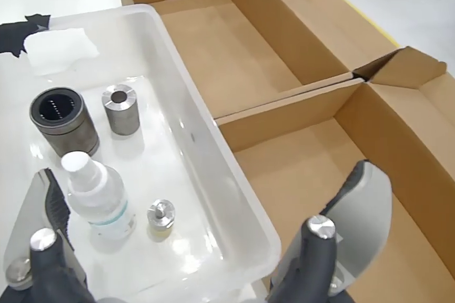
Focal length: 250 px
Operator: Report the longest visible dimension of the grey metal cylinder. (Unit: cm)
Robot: 6.1 centimetres.
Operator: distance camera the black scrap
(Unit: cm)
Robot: 25.4 centimetres.
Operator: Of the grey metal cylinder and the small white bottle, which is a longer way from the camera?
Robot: The grey metal cylinder.
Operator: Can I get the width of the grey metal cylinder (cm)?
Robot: 3.5 centimetres.
